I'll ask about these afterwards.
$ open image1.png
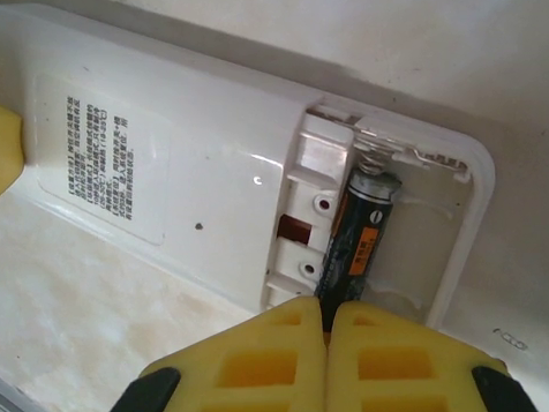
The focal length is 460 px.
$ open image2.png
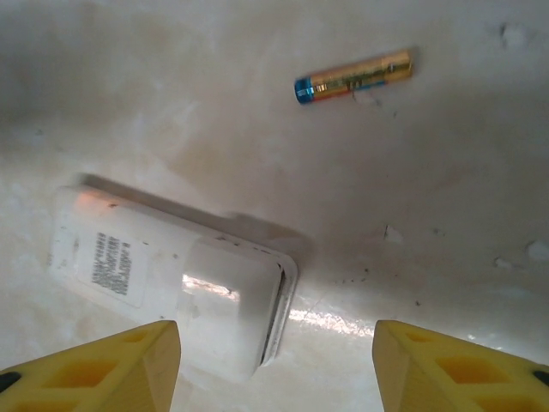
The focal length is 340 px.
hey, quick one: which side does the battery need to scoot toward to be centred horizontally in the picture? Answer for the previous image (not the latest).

Left.

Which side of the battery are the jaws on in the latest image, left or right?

Left.

